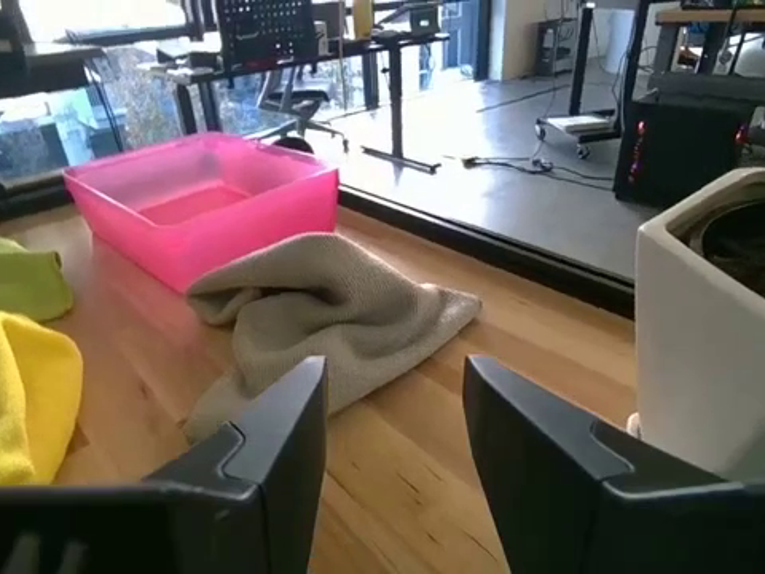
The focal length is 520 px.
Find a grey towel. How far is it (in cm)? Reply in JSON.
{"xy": [329, 311], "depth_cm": 33.0}
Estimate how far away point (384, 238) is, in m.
0.494
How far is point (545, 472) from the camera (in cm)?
7.1
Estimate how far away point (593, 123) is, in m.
3.317
